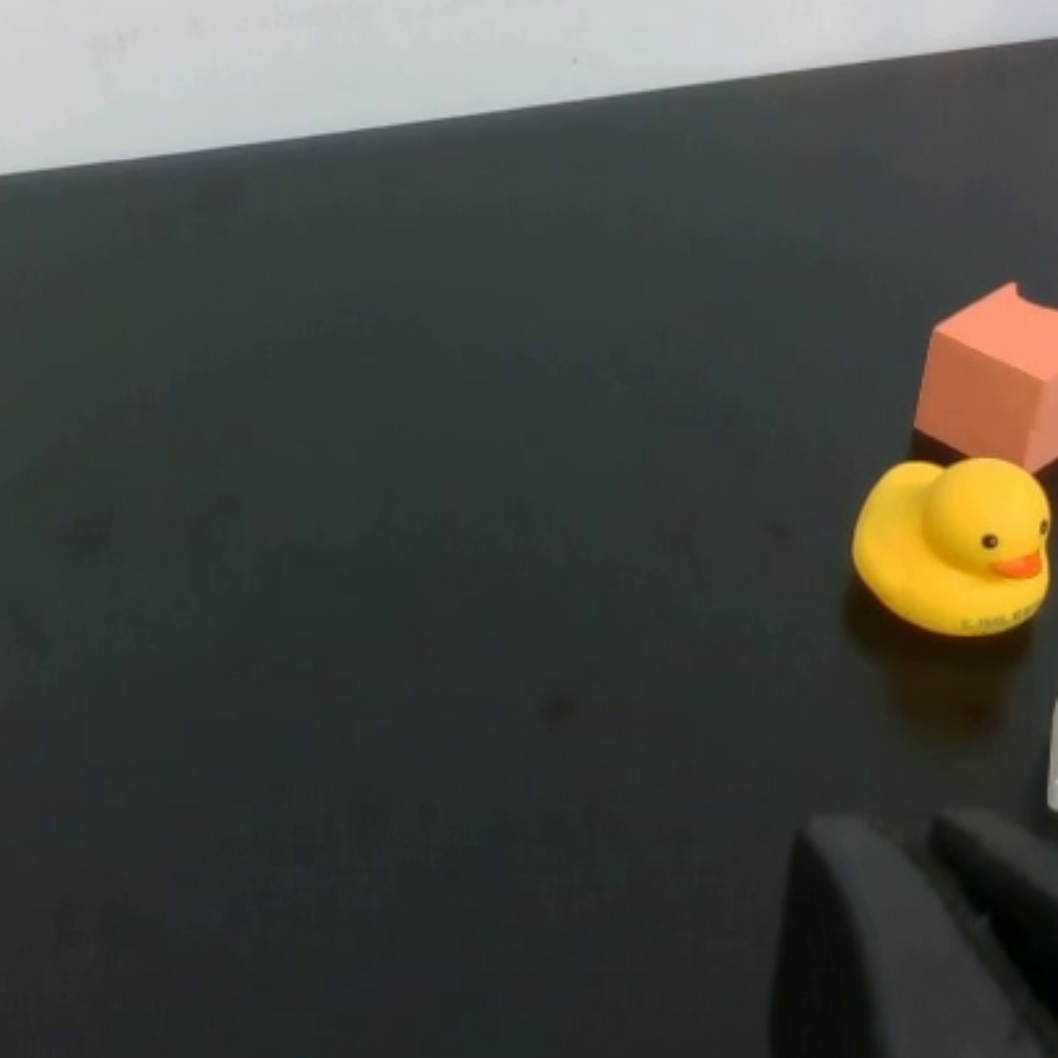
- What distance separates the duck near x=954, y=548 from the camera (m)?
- 0.431 m
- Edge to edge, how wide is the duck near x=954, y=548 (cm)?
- 5.1 cm
